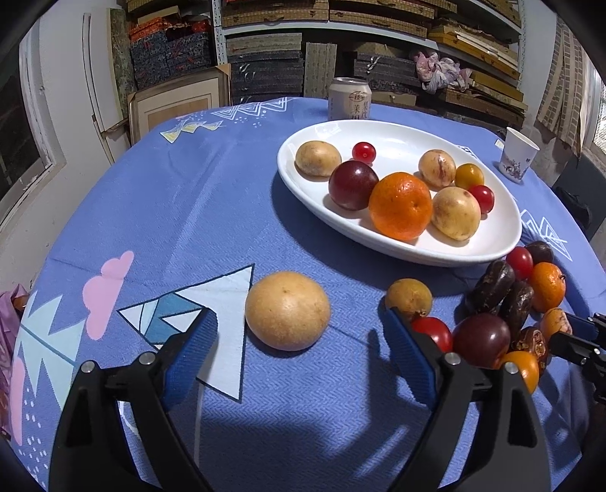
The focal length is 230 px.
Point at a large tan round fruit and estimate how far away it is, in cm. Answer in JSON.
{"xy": [286, 310], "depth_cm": 10.8}
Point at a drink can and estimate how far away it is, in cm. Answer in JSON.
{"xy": [349, 99], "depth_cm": 27.1}
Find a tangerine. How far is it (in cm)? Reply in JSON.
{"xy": [400, 206], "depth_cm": 13.4}
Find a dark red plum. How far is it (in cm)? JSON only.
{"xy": [353, 184], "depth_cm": 16.0}
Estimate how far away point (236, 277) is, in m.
0.15
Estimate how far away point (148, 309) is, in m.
0.14
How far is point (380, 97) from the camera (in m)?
1.01
